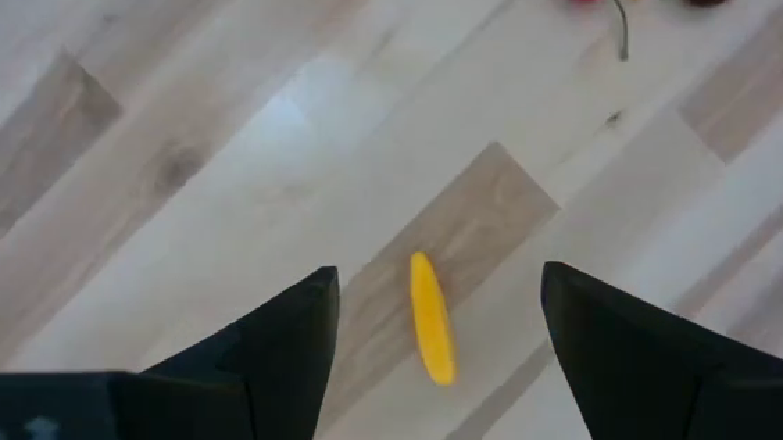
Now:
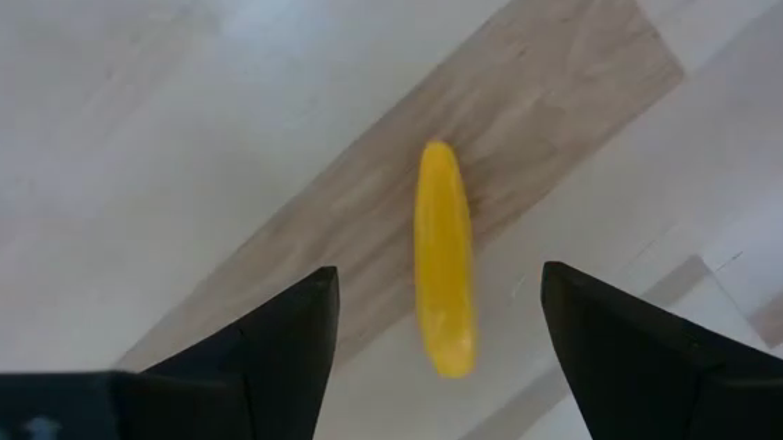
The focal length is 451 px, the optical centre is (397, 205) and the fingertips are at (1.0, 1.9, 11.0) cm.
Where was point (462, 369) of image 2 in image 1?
[450, 380]
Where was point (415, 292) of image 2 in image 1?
[416, 336]
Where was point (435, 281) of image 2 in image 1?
[424, 329]
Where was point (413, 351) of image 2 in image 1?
[417, 374]
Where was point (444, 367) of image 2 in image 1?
[438, 379]
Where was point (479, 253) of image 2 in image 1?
[452, 313]
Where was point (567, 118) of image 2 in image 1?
[496, 232]
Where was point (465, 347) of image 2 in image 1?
[450, 367]
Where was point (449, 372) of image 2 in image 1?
[442, 382]
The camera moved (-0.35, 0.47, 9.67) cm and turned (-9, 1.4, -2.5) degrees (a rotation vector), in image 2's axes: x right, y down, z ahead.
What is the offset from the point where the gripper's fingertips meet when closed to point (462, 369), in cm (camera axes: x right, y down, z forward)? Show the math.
In image 1: (450, 380)
Lens distortion: small
With the camera's turn undone = (450, 380) rotated by (9, -1.4, 2.5) degrees = (431, 304)
Parallax in y = 304 - 369 = -65 px
Pixels from centre = 304 - 205 = 99 px
Depth = (focal length * move down - pixels from centre * move ahead) / parallax = (451 * 0.47 - 99 * 9.67) / (-65) = (211.97 - 957.33) / (-65) = -745.36 / (-65) = 11.5 cm
Right of the camera = (x - centre x) * depth / focal length = (462 - 397) * 11.5 / 451 = 1.7 cm
Down from the camera = (y - centre y) * depth / focal length = (369 - 205) * 11.5 / 451 = 4.2 cm
Offset = (right, down, depth) - fingertips = (1.7, 4.2, 11.5) - (1.0, 1.9, 11.0) = (0.7, 2.3, 0.5) cm
Between the fingers? no
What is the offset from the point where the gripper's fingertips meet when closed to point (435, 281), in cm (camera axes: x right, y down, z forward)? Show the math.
In image 1: (424, 329)
Lens distortion: small
With the camera's turn undone = (424, 329) rotated by (9, -1.4, 2.5) degrees = (409, 256)
Parallax in x = 409 - 435 = -26 px
Pixels from centre = 409 - 397 = 12 px
Depth = (focal length * move right - pixels from centre * move ahead) / parallax = (451 * (-0.35) - 12 * 9.67) / (-26) = (-157.85 - 116.04) / (-26) = -273.89 / (-26) = 10.5 cm
Right of the camera = (x - centre x) * depth / focal length = (435 - 397) * 10.5 / 451 = 0.9 cm
Down from the camera = (y - centre y) * depth / focal length = (281 - 205) * 10.5 / 451 = 1.8 cm
Offset = (right, down, depth) - fingertips = (0.9, 1.8, 10.5) - (1.0, 1.9, 11.0) = (-0.1, -0.1, -0.5) cm
Between the fingers? yes
